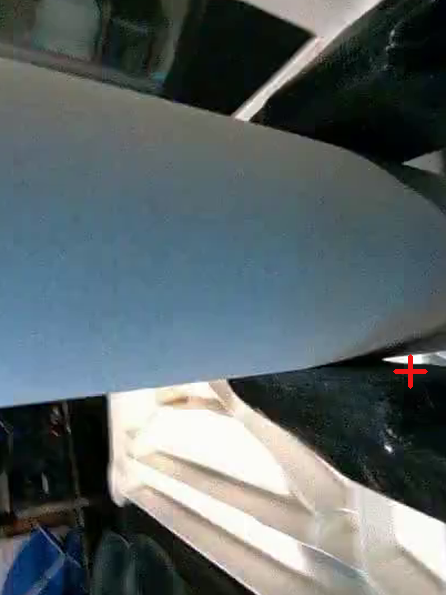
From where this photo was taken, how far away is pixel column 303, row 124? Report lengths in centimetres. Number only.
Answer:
7.3
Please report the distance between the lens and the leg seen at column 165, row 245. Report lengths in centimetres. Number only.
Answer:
4.8
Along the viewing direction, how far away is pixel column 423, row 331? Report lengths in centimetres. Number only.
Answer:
7.5
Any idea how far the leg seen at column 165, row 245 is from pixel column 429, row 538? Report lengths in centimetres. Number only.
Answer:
23.8
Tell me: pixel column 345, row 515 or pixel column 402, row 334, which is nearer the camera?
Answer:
pixel column 402, row 334
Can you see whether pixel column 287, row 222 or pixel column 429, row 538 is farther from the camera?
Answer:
pixel column 429, row 538
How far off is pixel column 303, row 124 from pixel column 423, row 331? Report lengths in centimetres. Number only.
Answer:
4.0
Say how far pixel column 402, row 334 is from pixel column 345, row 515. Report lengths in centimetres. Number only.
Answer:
22.7
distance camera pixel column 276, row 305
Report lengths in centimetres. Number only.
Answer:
5.7
